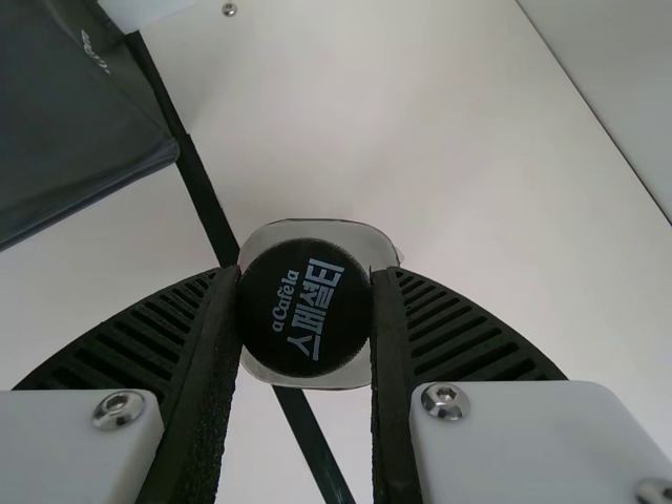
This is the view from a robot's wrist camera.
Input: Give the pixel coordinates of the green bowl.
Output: no green bowl visible
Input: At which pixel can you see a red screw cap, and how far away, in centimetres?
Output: not in this picture
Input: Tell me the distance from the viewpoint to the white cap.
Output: not visible
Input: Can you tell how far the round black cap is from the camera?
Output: 10.8 cm
